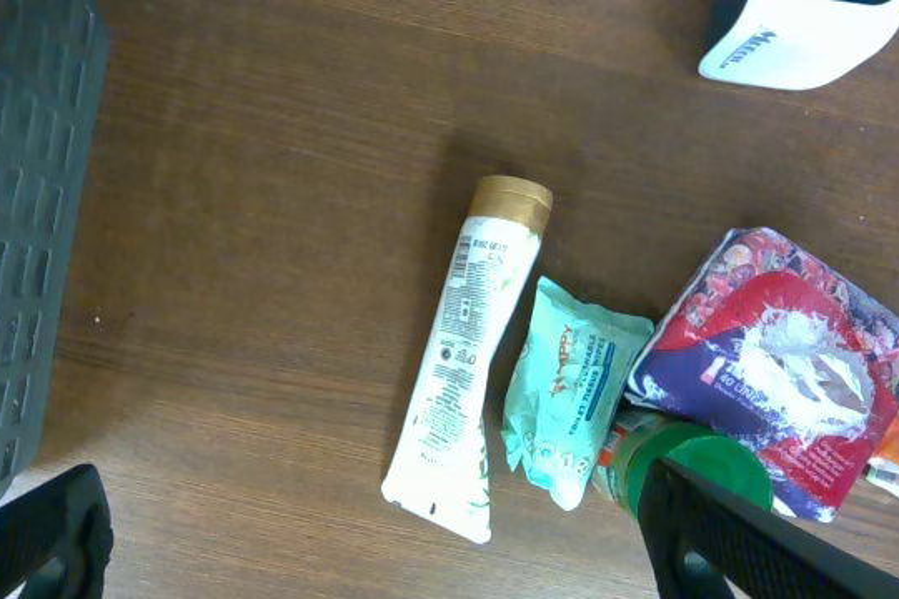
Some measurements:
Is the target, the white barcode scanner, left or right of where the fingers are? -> Right.
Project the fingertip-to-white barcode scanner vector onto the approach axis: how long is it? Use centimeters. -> About 28.5 cm.
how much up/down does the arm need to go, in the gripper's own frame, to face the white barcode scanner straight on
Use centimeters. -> Up 7.0 cm.
